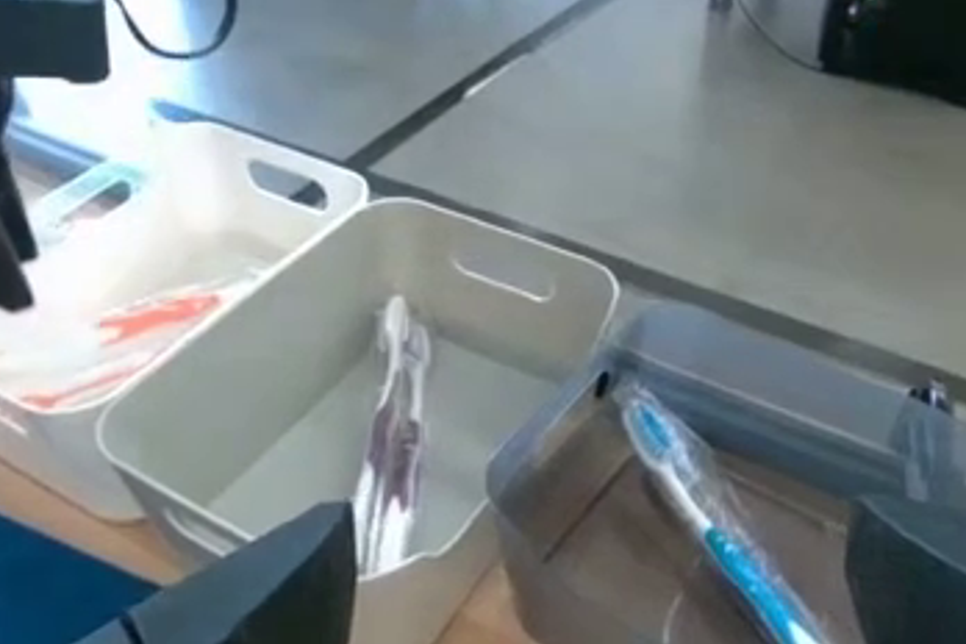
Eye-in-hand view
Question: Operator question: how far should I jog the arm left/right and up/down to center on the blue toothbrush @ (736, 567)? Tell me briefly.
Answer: About 6.6 centimeters to the right and 13.3 centimeters down.

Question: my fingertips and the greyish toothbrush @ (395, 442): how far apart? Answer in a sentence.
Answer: I estimate 31.2 centimeters.

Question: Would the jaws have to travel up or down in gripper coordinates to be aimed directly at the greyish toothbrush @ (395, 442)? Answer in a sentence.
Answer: To aim directly at the greyish toothbrush @ (395, 442), the end effector must shift, in its own frame, down.

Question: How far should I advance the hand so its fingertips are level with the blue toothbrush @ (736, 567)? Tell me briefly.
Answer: 21.1 centimeters more.

